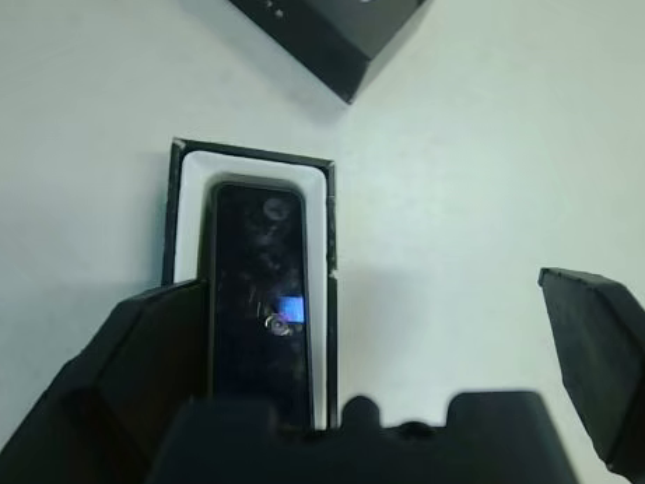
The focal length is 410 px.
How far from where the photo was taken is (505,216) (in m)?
0.179

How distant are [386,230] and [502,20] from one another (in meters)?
0.126

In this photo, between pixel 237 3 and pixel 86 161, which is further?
pixel 237 3

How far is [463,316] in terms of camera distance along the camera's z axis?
0.162m

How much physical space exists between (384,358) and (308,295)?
0.145 feet

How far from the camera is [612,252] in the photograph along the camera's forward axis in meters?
0.188

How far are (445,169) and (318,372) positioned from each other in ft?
0.343

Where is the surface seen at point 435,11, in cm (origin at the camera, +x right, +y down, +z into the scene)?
(5.1, -10.2, 19.8)

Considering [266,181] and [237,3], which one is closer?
[266,181]

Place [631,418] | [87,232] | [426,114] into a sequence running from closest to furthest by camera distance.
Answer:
[631,418]
[87,232]
[426,114]

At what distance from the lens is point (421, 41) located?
0.630 feet

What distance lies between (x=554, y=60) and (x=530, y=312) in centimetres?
12.9

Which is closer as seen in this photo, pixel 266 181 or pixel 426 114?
pixel 266 181

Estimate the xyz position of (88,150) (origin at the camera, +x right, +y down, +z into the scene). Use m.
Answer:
(-0.073, -0.028, 0.147)

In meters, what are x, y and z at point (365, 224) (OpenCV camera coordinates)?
(0.017, -0.007, 0.163)

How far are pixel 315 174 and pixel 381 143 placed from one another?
48 millimetres

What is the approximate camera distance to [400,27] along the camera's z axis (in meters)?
0.157

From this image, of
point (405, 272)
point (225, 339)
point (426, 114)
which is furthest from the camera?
point (426, 114)

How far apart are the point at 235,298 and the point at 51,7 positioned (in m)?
0.117

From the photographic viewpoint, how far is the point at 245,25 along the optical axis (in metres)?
0.172

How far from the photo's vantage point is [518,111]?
0.642 feet

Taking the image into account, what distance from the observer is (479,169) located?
7.16 inches

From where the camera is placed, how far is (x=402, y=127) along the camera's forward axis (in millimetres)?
178
